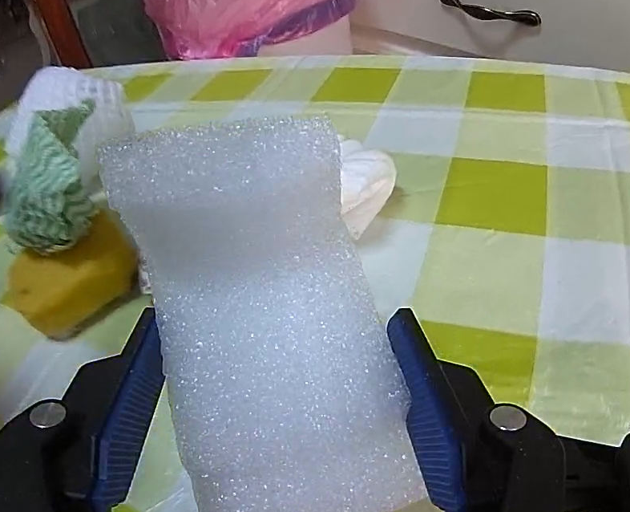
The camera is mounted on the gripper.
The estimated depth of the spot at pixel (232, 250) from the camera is four inches.
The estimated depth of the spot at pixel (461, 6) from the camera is eighteen inches.
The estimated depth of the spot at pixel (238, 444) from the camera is four inches.
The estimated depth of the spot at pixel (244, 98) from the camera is fifteen inches.
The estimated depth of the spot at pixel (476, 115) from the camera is twelve inches.
